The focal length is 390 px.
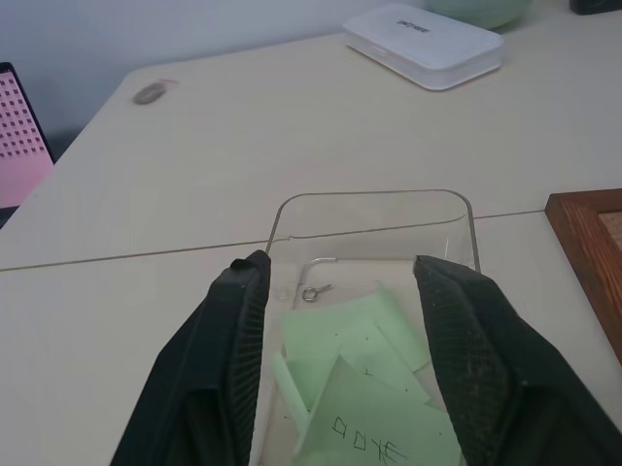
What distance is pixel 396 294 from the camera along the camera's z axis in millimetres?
231

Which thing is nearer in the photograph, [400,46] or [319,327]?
[319,327]

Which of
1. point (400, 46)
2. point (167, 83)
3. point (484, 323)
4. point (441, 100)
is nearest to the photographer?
point (484, 323)

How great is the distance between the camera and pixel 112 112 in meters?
0.526

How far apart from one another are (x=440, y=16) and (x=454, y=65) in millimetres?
127

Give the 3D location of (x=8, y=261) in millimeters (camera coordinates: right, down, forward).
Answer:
(-266, 24, 327)

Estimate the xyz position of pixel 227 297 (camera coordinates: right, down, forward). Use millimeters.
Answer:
(-17, 12, 74)

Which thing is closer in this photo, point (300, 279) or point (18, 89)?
point (300, 279)

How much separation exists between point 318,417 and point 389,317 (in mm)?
67

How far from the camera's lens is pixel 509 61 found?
0.416m

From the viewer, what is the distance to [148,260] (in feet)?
0.953

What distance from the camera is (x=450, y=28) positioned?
0.429 m

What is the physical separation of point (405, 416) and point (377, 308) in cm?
6.1

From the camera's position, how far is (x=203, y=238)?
0.979 feet

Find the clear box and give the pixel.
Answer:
(368,196)

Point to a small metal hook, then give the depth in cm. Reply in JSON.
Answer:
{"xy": [313, 292], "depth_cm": 24.3}

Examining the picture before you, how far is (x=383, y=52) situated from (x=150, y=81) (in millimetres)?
359

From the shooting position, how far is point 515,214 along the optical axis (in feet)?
0.844

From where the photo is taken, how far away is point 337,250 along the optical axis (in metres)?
0.264
